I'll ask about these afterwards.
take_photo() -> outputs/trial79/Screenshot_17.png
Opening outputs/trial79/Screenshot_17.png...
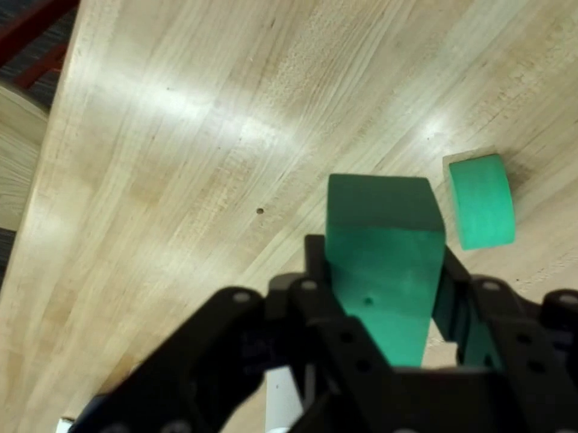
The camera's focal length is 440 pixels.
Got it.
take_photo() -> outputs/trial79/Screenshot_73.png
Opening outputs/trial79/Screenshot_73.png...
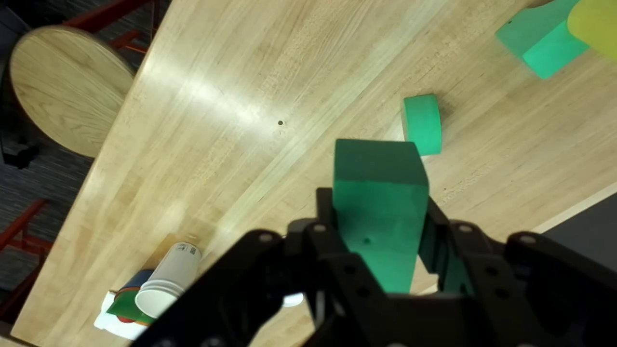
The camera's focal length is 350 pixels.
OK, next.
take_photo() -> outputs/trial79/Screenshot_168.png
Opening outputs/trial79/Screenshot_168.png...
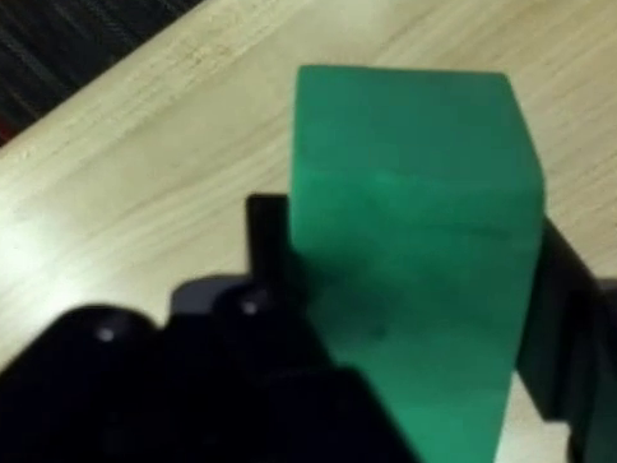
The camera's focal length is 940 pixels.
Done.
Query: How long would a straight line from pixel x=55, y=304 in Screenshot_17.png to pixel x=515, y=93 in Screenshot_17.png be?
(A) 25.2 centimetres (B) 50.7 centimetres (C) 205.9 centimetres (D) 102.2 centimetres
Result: (B) 50.7 centimetres
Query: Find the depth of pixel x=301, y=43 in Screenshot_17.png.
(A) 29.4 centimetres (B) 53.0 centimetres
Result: (A) 29.4 centimetres
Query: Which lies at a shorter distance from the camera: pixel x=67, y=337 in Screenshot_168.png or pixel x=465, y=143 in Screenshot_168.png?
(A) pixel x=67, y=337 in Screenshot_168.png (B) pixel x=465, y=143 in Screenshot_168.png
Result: (A) pixel x=67, y=337 in Screenshot_168.png
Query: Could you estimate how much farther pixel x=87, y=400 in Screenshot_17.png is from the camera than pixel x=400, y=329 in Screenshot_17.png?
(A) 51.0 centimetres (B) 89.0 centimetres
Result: (A) 51.0 centimetres
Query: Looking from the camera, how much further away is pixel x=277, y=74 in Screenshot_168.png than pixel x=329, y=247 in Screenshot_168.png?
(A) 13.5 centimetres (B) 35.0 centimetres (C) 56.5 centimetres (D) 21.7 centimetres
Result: (D) 21.7 centimetres
